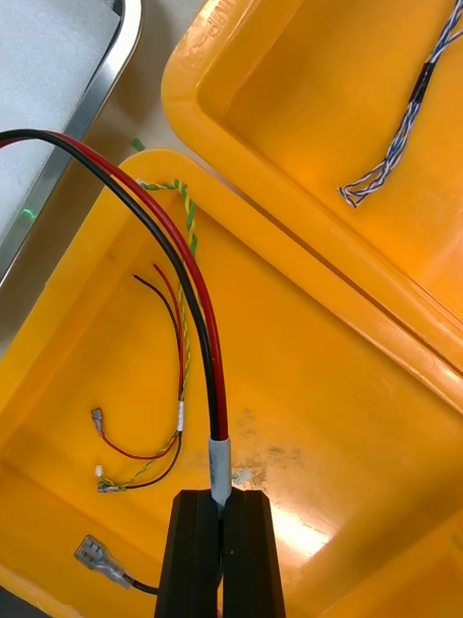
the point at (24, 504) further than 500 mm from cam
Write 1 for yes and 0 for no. 0
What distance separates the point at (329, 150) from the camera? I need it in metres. 0.228 m.
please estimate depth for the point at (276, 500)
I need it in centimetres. 31.1 cm.
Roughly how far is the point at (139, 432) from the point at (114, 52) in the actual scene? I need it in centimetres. 24.3 cm.
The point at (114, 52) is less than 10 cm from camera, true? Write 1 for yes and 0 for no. 0
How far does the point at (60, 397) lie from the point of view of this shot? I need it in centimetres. 29.5 cm.
